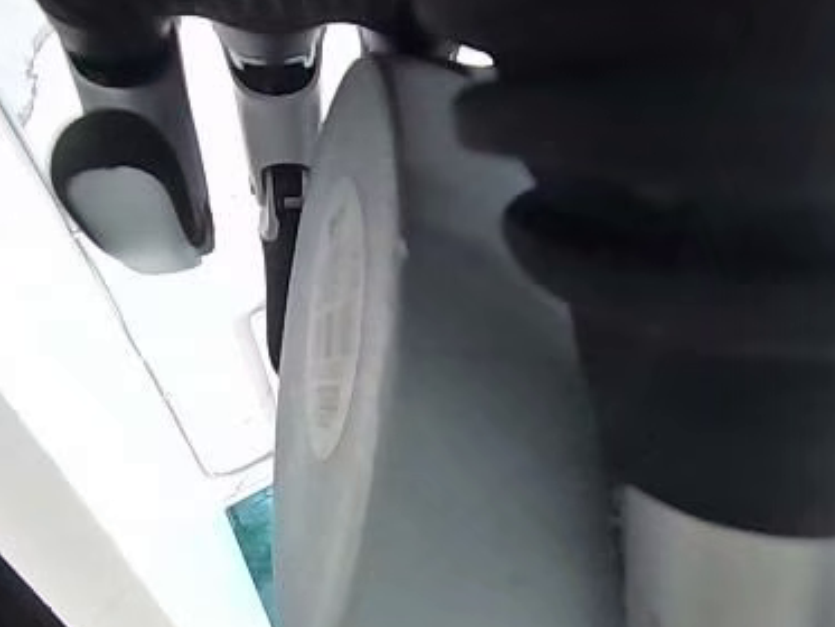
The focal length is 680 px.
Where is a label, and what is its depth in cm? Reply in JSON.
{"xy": [336, 287], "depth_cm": 9.2}
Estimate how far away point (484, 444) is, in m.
0.072
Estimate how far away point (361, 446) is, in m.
0.076
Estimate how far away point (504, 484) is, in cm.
7.2
